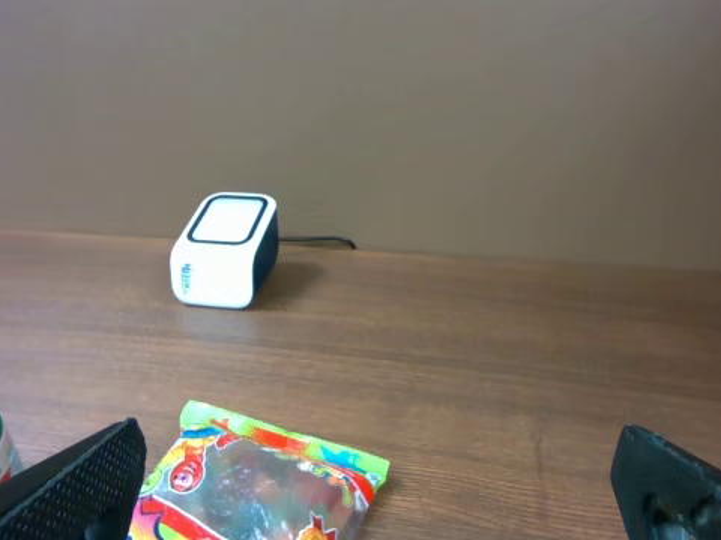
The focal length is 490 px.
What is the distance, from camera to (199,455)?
0.877 feet

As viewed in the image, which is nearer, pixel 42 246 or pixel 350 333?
pixel 350 333

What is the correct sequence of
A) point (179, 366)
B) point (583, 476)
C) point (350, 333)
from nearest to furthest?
point (583, 476), point (179, 366), point (350, 333)

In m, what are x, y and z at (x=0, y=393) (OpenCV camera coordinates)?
(-0.286, 0.099, 0.396)

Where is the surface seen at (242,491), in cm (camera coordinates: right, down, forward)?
(-6.1, 11.4, 25.3)

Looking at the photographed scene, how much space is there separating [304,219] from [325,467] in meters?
0.401

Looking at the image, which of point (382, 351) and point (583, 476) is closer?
point (583, 476)

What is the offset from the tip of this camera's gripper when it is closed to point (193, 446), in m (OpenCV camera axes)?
(-0.095, 0.063, 0.177)

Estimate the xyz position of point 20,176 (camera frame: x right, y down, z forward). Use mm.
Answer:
(-467, -129, 681)

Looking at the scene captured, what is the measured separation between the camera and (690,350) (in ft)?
1.411

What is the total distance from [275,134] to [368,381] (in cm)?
33.9

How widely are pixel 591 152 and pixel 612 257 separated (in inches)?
5.42

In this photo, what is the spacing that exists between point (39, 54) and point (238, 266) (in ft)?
1.270

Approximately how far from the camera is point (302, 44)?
539 millimetres

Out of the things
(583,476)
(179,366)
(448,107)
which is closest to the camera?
(583,476)

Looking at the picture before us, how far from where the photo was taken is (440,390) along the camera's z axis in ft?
1.271

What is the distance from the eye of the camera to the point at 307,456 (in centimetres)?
29.4

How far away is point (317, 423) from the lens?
0.358 m

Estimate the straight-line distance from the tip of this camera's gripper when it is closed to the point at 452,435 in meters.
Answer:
0.270

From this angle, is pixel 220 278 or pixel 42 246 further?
pixel 42 246

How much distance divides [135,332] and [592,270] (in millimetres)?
508

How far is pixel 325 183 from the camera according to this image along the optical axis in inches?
24.05

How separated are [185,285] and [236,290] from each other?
0.056 m

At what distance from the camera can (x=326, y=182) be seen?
60.9 cm

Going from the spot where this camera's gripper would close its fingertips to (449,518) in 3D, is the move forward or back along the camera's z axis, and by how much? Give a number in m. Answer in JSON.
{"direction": "forward", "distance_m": 0.190}

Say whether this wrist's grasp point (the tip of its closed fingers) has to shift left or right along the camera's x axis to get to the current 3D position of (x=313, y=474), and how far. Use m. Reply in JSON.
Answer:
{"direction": "left", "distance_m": 0.030}

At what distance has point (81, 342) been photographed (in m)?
0.457
